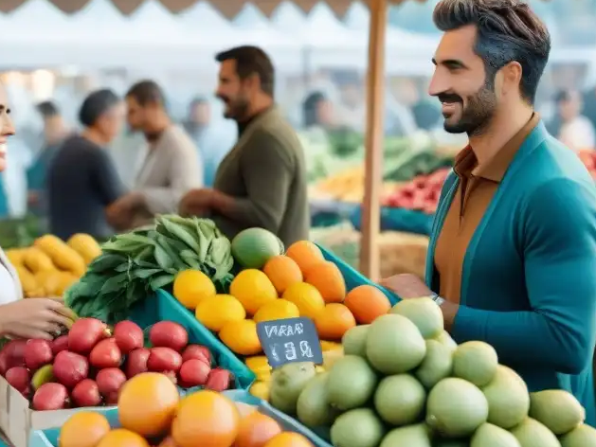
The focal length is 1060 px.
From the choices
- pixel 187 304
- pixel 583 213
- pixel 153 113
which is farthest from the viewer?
pixel 153 113

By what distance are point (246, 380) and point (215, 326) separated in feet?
0.86

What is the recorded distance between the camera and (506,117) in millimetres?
2478

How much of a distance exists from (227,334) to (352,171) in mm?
6593

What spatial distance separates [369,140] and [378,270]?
29.2 inches

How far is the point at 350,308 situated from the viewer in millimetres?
2748

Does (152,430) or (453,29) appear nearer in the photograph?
(152,430)

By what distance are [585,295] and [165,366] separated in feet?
3.09

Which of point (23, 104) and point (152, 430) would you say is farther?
point (23, 104)

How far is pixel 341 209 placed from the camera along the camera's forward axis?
337 inches

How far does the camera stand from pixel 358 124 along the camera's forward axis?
13365 millimetres

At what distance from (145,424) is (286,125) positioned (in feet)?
8.67

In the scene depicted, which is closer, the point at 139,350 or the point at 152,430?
the point at 152,430

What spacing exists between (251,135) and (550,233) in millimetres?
2272

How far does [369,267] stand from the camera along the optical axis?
5.78 metres

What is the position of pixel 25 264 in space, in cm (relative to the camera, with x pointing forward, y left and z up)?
(480, 122, -18)

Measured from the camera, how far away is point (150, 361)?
94.7 inches

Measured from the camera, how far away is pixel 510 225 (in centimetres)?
237

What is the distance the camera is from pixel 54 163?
5.92 metres

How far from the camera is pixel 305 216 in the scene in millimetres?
4639

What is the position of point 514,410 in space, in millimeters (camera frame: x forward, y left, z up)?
(1855, -382, -330)

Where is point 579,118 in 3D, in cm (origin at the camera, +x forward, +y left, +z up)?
(1182, -317, 118)

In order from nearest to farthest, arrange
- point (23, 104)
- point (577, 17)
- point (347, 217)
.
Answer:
point (347, 217) → point (23, 104) → point (577, 17)
